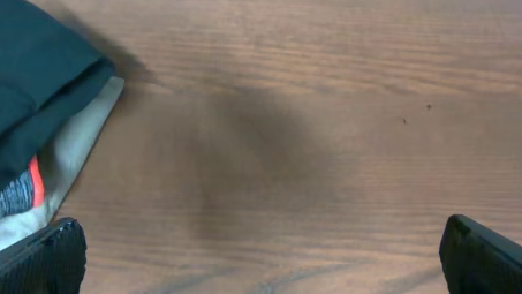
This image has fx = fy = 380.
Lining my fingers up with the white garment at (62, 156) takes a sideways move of 0.178 metres to the left.
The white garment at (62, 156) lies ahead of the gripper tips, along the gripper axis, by 0.214 metres.
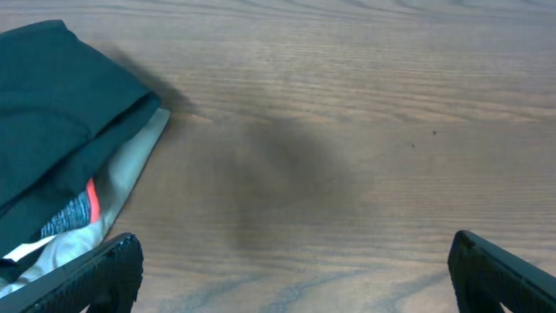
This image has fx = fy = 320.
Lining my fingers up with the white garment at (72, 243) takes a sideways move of 0.204 metres to the left.
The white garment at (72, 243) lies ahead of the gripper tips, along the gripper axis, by 0.153 metres.
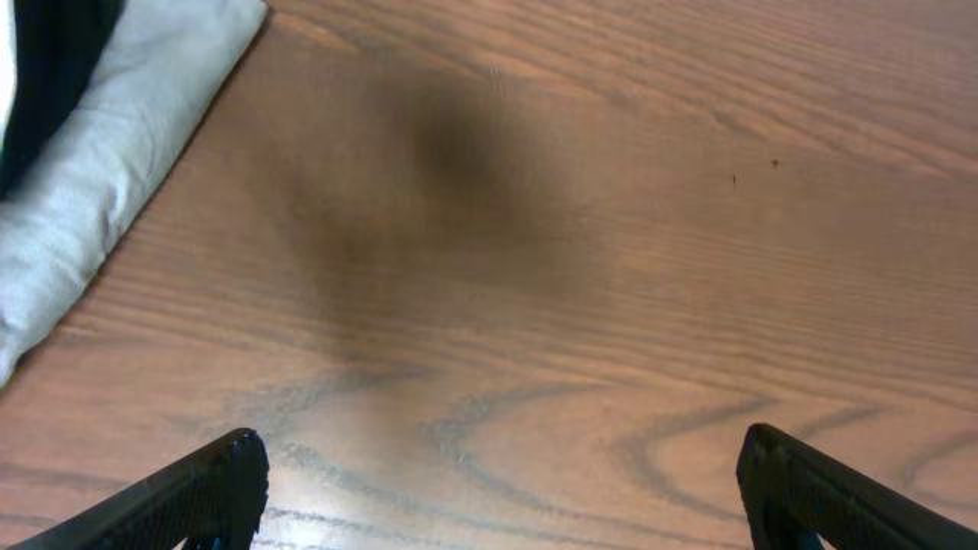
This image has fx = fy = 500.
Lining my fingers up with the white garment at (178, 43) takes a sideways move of 0.158 metres to the left.
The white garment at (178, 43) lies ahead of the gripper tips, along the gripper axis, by 0.202 metres.
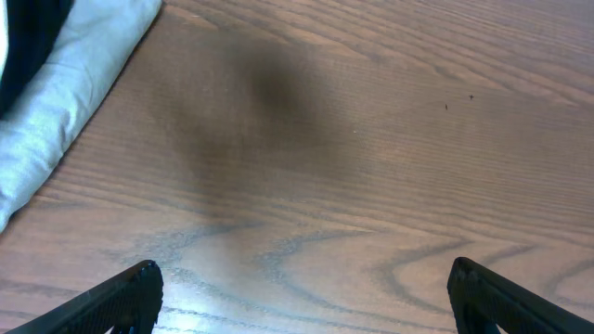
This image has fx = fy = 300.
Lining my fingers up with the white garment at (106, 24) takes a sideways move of 0.159 metres to the left.
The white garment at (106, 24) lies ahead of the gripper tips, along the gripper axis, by 0.201 metres.
